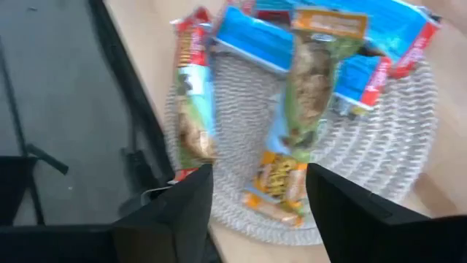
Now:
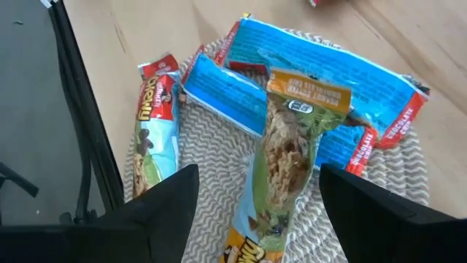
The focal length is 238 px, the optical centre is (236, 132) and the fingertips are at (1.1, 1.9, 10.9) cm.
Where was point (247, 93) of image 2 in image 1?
[274, 35]
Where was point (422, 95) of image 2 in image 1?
[434, 24]
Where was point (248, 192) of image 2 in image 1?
[278, 117]
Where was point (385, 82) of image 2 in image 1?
[399, 13]
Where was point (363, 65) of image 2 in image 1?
out of view
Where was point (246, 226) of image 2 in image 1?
[277, 145]
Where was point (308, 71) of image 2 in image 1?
[329, 7]
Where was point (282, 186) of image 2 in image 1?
[309, 105]
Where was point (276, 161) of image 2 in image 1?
[303, 84]
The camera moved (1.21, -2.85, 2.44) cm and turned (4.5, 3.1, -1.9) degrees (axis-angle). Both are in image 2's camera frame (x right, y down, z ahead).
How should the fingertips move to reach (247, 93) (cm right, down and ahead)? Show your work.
Match in image 1: (274, 35)
Lens distortion: small
Without the rotation = (274, 35) rotated by (-4.5, -3.1, 1.9) degrees = (263, 58)
Shift in y = 58 - 93 = -35 px
Pixels from centre = 58 - 132 = -74 px
Depth = (focal length · move down - pixels from centre · move ahead) / shift = (238 · (-2.85) - (-74) · 2.44) / (-35) = (-678.3 - (-180.56)) / (-35) = -497.74 / (-35) = 14.2 cm
Right of the camera = (x - centre x) · depth / focal length = (247 - 236) · 14.2 / 238 = 0.7 cm
Down from the camera = (y - centre y) · depth / focal length = (93 - 132) · 14.2 / 238 = -2.3 cm
Offset = (right, down, depth) - fingertips = (0.7, -2.3, 14.2) - (1.1, 1.9, 10.9) = (-0.4, -4.2, 3.3) cm
Between the fingers? no
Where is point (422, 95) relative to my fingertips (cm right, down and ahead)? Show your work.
Match in image 1: (434, 24)
Lens distortion: small
Without the rotation = (434, 24) rotated by (-4.5, -3.1, 1.9) degrees = (411, 56)
Shift in y = 56 - 95 = -39 px
Pixels from centre = 56 - 132 = -76 px
Depth = (focal length · move down - pixels from centre · move ahead) / shift = (238 · (-2.85) - (-76) · 2.44) / (-39) = (-678.3 - (-185.44)) / (-39) = -492.86 / (-39) = 12.6 cm
Right of the camera ≈ 10.0 cm
Down from the camera ≈ -2.0 cm
Offset = (right, down, depth) - fingertips = (10.0, -2.0, 12.6) - (1.1, 1.9, 10.9) = (8.9, -3.9, 1.7) cm
Between the fingers? no
